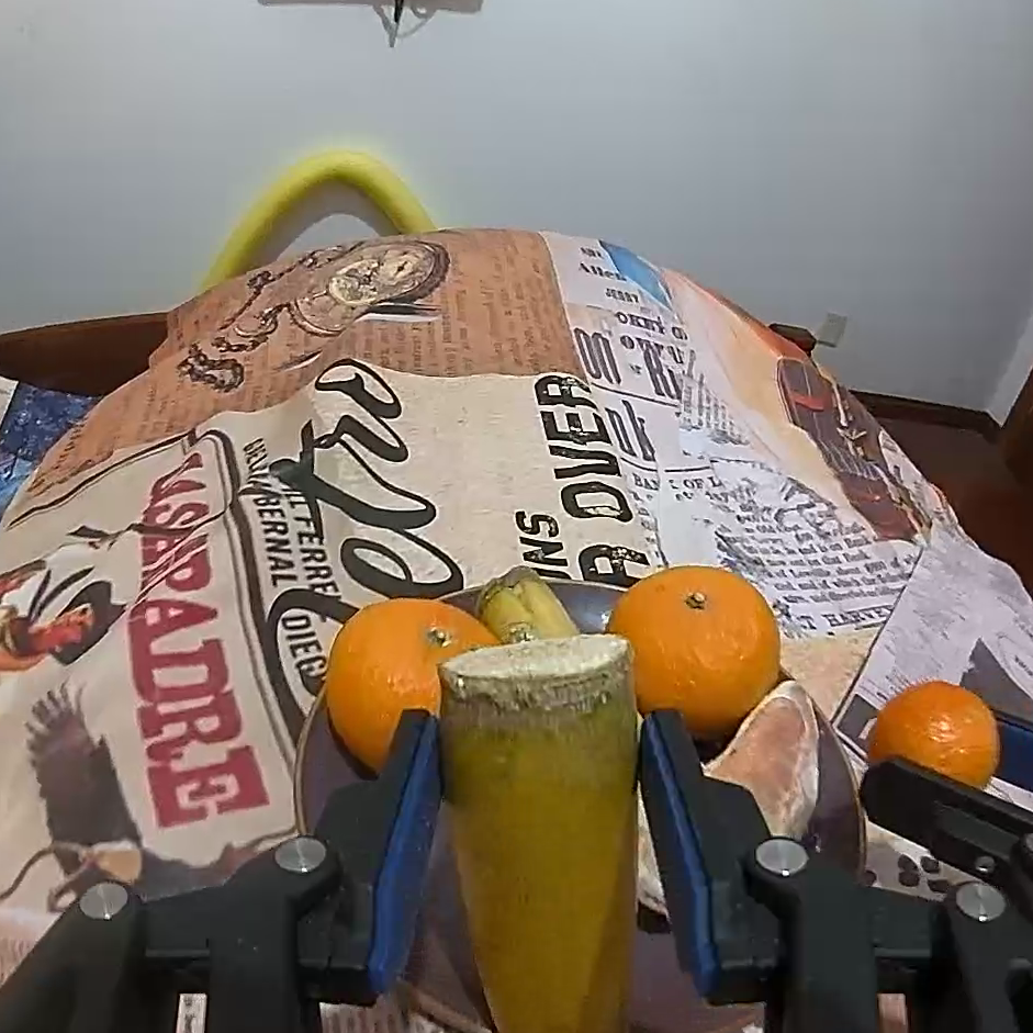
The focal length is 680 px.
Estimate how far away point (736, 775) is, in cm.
20.2
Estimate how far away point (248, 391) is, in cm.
41.9
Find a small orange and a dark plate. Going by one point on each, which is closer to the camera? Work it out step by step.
Small orange: pixel (388, 654), depth ~ 19.9 cm
Dark plate: pixel (667, 1017), depth ~ 15.1 cm
Depths: 15.1 < 19.9
Answer: dark plate
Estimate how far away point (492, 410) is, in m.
0.40
